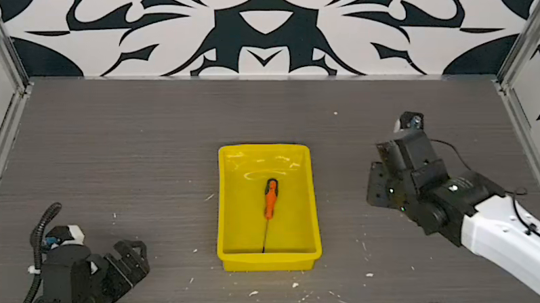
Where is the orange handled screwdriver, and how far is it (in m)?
(272, 189), 1.007 m
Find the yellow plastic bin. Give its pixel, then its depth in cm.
(268, 220), 98.3 cm
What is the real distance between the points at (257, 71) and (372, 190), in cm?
57.0
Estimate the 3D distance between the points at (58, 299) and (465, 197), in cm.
51.3
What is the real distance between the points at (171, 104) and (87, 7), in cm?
29.4
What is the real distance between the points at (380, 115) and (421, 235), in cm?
56.6
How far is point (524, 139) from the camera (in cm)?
118.1
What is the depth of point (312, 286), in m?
0.912
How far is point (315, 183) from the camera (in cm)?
96.5
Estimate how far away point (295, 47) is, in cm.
122.2
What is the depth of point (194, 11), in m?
1.142
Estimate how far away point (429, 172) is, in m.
0.648
